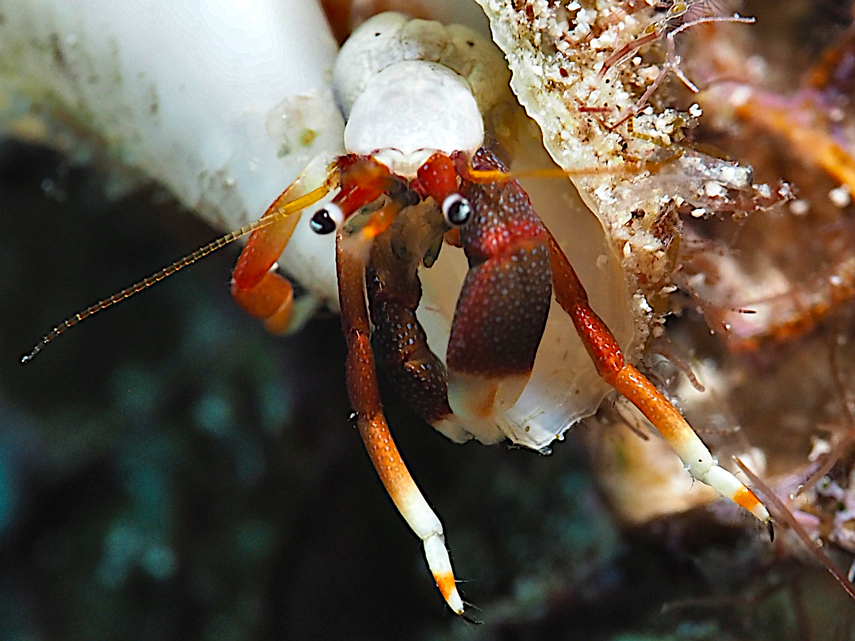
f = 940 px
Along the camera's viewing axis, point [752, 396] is 6cm out.
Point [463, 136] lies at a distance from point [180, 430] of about 3cm.
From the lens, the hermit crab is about 4cm away.
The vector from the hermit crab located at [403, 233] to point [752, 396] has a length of 3cm.
